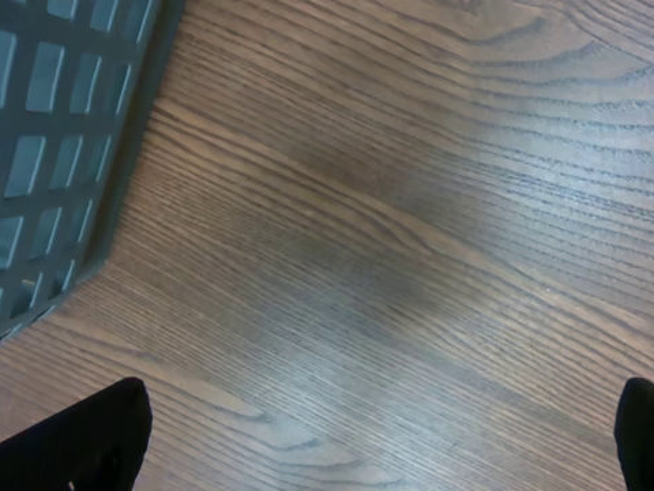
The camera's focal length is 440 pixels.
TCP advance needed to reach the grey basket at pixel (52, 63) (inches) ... 4.2
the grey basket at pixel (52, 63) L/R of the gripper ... left
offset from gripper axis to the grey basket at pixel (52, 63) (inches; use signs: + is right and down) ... -4.8, -2.4
